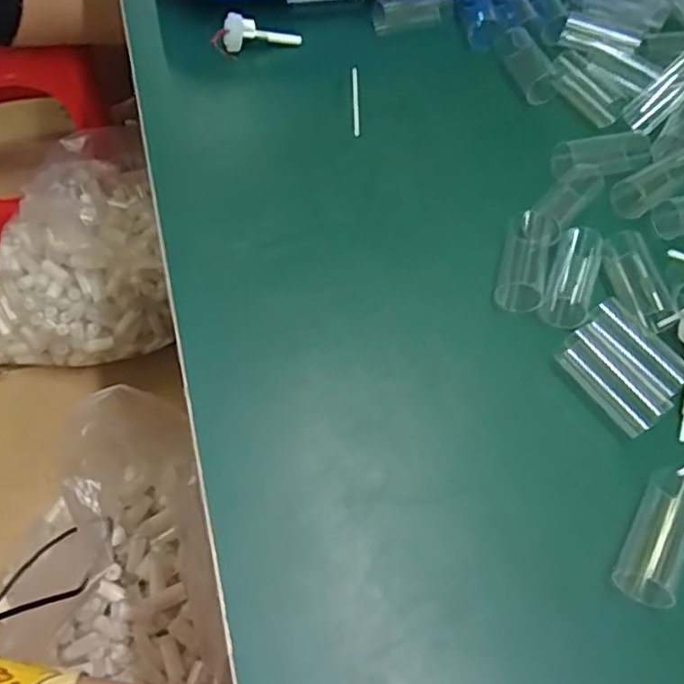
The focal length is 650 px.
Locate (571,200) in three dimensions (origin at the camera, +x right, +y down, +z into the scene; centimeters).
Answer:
(11.9, -7.3, 34.4)

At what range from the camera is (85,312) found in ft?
3.28

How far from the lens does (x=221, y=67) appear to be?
404mm

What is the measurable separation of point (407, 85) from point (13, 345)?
0.89 m

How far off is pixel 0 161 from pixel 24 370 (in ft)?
1.69

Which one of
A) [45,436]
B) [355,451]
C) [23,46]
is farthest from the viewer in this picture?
[45,436]

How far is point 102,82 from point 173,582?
0.80 metres

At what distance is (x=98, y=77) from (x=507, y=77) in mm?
838

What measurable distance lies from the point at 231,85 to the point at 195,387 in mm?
219

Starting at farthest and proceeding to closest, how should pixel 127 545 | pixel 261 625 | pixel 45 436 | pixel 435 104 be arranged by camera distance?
1. pixel 45 436
2. pixel 127 545
3. pixel 435 104
4. pixel 261 625

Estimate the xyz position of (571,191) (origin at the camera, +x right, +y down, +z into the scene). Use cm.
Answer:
(12.0, -7.9, 34.7)

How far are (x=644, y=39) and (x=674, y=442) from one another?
28.4 centimetres

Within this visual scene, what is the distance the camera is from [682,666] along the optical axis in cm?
23.1

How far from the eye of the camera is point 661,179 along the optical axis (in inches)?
14.29

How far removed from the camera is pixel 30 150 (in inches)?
53.02

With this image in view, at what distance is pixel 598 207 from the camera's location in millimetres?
349

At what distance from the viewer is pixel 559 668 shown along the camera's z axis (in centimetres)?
22.5

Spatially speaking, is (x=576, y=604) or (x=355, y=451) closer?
(x=576, y=604)

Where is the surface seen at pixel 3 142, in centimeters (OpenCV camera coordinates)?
(-72.3, -42.6, 138.0)

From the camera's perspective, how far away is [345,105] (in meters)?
0.39

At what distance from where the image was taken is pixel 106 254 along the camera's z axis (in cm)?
94.6

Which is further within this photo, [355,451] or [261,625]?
[355,451]

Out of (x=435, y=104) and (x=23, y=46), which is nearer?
(x=435, y=104)
